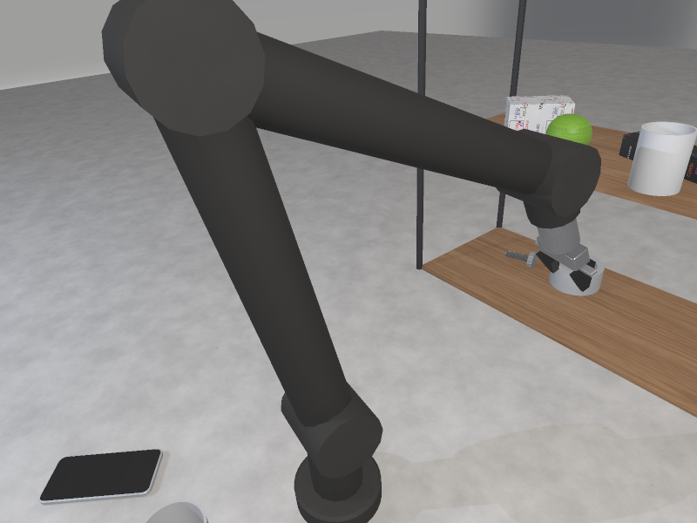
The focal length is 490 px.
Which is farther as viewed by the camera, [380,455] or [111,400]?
[111,400]

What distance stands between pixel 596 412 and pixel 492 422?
0.543ft

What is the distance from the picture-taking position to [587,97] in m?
2.47

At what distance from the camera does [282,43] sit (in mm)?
374

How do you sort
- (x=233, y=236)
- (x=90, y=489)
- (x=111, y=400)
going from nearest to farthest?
(x=233, y=236), (x=90, y=489), (x=111, y=400)

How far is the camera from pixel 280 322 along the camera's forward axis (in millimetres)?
457

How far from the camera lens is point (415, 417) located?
0.78 m

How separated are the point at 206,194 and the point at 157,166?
5.718ft

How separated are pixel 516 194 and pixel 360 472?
0.42 m

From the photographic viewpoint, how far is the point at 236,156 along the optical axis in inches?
14.33

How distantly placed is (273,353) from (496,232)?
0.94m

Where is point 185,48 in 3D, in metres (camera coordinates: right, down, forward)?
(-0.102, -0.133, 0.303)

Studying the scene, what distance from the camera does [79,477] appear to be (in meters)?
0.72

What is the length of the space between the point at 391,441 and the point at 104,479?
428mm

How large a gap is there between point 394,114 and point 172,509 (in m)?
0.53

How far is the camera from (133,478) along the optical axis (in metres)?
0.71

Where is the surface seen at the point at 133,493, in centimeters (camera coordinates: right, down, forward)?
(-30.5, 32.9, 68.9)

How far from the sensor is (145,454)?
29.32 inches

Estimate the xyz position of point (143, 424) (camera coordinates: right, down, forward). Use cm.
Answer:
(-34.1, 27.1, 80.6)

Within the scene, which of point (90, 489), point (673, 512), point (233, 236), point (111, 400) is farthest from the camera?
point (111, 400)

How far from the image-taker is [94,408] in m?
0.84

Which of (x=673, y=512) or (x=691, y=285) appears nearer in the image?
(x=673, y=512)

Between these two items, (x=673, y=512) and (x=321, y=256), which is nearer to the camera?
(x=673, y=512)
